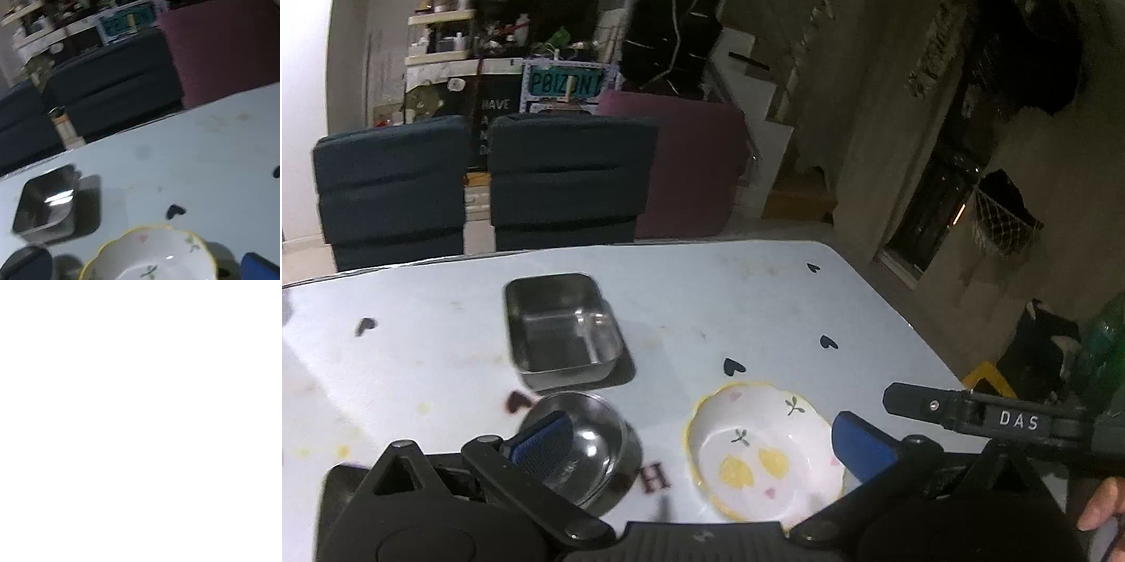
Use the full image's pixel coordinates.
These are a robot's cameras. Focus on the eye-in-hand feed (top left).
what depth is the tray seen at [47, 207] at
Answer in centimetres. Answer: 47.6
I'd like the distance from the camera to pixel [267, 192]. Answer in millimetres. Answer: 345
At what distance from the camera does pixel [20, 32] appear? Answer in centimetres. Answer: 192.6
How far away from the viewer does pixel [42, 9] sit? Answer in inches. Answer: 73.8
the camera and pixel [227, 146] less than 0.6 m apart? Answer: Yes
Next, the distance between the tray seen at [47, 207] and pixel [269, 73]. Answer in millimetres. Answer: 1846
